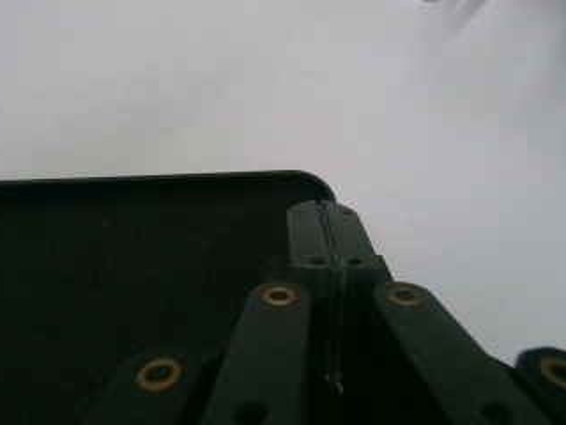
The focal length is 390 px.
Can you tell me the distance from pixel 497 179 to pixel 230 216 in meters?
0.103

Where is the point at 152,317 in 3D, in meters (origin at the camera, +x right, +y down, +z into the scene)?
(-0.032, 0.026, 0.095)

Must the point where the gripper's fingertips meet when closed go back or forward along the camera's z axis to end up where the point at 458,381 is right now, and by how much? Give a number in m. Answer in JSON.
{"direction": "back", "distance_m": 0.064}

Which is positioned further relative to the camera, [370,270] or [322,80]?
[322,80]

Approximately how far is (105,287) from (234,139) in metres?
0.063

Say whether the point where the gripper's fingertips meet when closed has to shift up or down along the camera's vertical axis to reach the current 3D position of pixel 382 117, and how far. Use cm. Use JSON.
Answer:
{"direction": "up", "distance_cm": 4.4}

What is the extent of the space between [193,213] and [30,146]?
0.056 meters

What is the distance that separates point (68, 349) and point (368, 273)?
76 mm

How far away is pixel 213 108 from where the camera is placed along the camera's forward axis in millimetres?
138

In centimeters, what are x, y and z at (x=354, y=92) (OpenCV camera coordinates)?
(2.9, -4.8, 15.4)

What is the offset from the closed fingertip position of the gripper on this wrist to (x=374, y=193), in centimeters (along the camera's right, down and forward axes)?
(2.2, -1.4, 1.8)

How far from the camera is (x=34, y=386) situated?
8.9 cm

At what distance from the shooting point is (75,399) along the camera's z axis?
9.0 cm

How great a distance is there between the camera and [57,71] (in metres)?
0.135

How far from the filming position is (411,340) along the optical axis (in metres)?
0.057

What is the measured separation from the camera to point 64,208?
11.1cm

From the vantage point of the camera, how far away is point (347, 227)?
0.087m

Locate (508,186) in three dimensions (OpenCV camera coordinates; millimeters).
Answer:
(84, -10, 143)

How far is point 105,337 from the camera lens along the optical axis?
0.097 m

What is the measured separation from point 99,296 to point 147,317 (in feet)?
0.052

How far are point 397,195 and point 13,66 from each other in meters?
0.142

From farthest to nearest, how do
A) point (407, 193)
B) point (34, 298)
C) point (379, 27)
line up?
point (379, 27)
point (407, 193)
point (34, 298)

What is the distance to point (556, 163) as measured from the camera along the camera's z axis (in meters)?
0.153

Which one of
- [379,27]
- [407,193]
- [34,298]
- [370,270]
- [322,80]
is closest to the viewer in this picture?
[370,270]

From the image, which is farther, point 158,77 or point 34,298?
point 158,77

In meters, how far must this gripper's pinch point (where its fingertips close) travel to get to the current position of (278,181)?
0.021

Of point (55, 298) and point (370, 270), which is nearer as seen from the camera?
point (370, 270)
